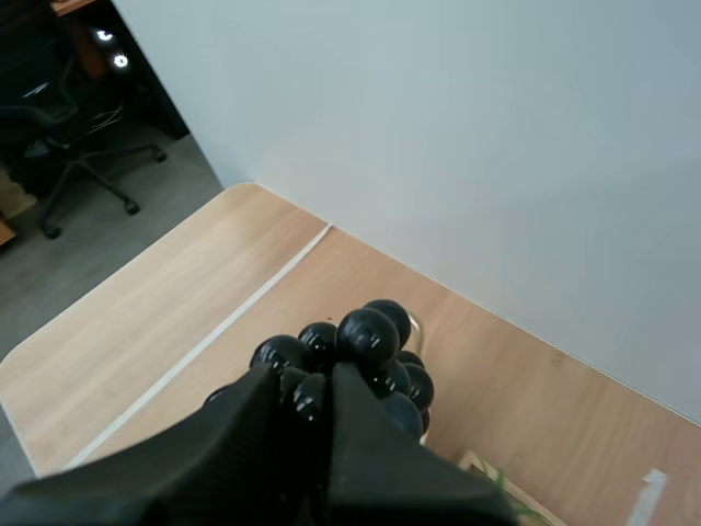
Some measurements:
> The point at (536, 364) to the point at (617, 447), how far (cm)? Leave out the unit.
9.8
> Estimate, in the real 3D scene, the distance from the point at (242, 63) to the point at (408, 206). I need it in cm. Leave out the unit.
24.5
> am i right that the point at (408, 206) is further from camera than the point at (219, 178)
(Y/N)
N
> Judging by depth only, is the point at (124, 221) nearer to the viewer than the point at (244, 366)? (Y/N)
N
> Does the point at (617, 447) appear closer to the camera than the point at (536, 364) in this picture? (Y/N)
Y
